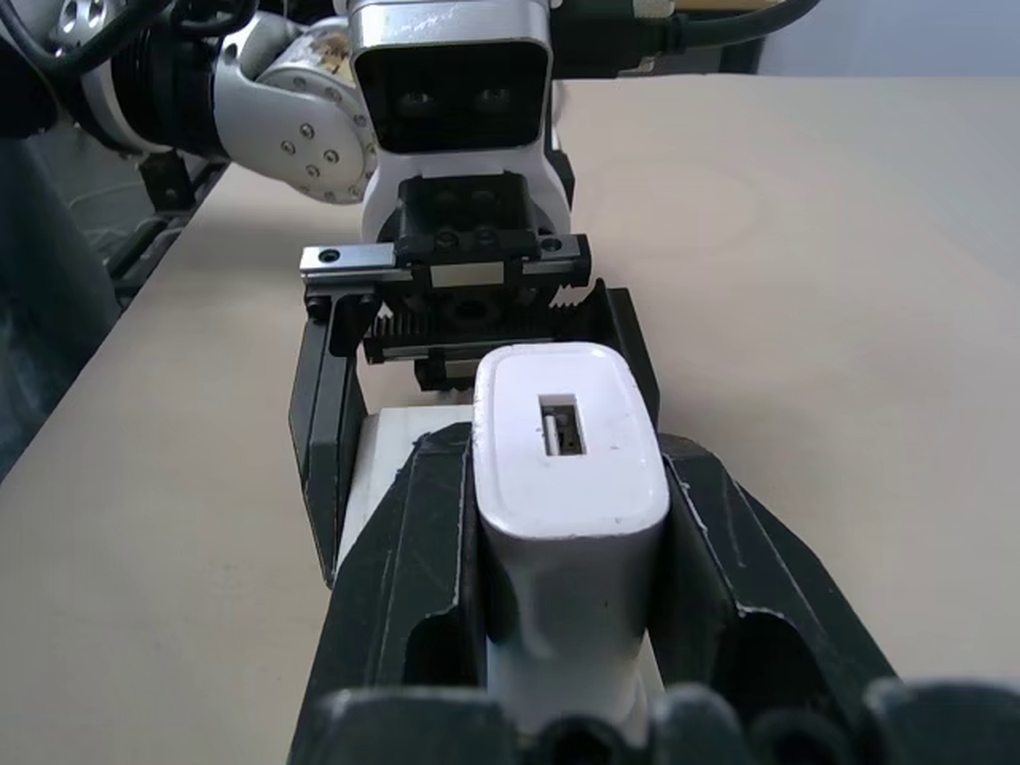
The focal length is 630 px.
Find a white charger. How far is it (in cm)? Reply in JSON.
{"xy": [571, 493], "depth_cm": 7.1}
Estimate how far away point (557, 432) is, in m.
0.080
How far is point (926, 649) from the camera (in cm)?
14.0
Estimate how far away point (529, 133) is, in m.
0.157
